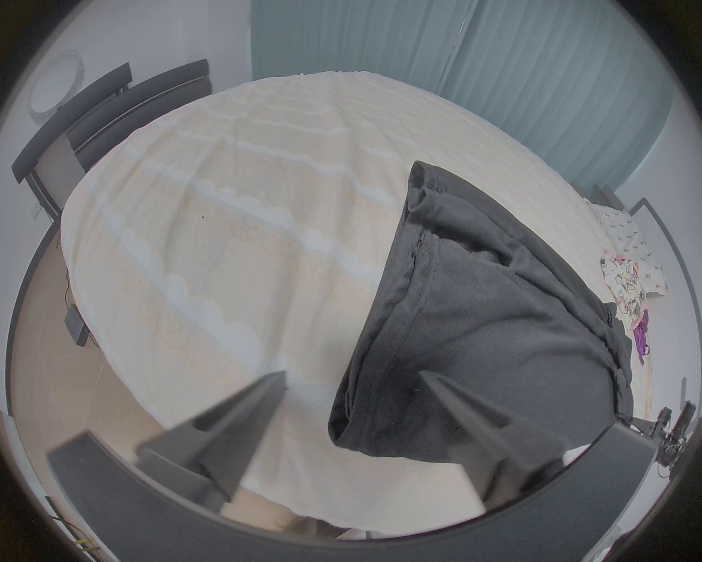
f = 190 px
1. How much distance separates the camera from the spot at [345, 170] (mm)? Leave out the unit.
163
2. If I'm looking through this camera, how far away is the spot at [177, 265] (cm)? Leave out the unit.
9.7
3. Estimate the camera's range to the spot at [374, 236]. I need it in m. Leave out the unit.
0.135
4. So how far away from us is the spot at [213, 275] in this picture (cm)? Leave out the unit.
10.0
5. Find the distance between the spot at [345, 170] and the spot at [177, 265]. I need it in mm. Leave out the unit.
157
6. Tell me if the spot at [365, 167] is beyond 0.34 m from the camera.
No.
